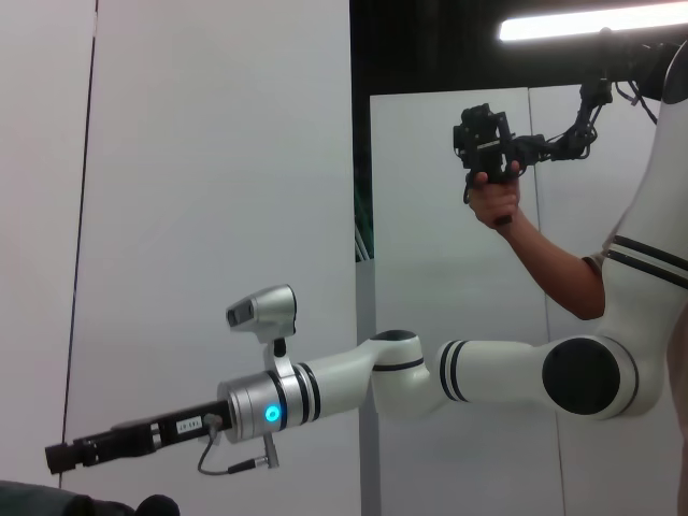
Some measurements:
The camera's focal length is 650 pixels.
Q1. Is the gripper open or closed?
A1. I can't tell, because only dark parts at the bottom left edge are visible and they don't clearly show a gripper's state.

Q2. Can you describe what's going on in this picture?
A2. A white jointed robot arm with black bands and a dark tool at its end stretches across the view in front of pale panels, while a person's hand holds up a black device attached to a dark jointed linkage at the upper right.

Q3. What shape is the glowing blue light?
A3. A round ring

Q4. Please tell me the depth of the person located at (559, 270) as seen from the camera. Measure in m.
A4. Approx. 1.01 m.

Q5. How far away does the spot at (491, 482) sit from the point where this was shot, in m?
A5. Approx. 1.45 m.

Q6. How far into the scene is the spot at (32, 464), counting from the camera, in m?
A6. Approx. 0.84 m.

